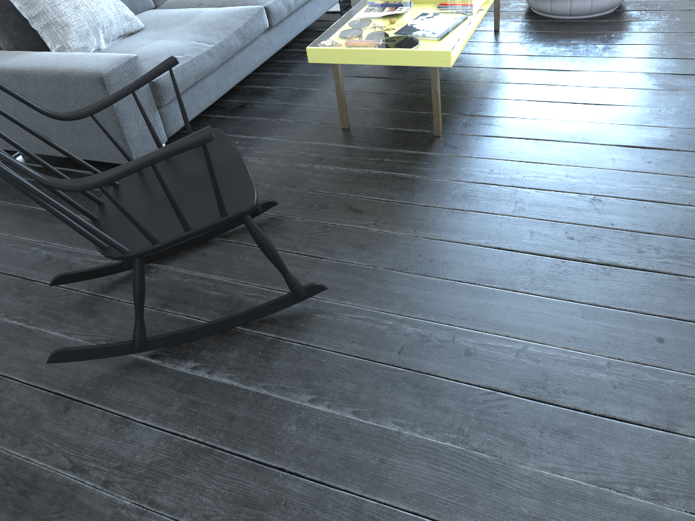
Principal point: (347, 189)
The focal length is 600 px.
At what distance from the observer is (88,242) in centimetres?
218

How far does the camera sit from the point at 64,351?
1.60 meters

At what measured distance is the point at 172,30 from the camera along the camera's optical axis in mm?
2949

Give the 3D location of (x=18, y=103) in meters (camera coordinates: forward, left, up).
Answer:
(2.52, 1.39, 0.36)

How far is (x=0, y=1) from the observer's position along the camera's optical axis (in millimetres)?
2658

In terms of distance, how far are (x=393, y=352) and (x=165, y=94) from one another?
5.07 ft

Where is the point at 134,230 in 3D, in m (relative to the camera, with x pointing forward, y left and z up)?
(1.59, 0.57, -0.11)

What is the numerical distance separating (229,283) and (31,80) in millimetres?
1273

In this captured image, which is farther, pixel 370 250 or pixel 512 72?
pixel 512 72

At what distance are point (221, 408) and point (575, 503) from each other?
2.72 feet

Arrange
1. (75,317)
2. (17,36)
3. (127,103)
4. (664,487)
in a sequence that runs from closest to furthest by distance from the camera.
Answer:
(664,487), (75,317), (127,103), (17,36)

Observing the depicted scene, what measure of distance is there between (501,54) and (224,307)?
2.07m

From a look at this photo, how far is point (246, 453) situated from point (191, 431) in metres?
0.16

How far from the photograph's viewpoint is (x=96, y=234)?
147 cm

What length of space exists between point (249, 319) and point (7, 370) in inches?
27.5

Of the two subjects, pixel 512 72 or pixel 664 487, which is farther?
pixel 512 72

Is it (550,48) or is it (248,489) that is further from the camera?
(550,48)

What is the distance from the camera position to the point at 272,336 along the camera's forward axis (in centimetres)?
167

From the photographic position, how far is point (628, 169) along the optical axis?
6.93ft

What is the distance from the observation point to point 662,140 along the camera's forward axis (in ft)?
7.33

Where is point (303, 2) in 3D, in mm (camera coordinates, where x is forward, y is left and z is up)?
(3509, 261, 1098)

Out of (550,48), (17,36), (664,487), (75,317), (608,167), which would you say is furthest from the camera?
(550,48)

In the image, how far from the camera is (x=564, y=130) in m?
2.39
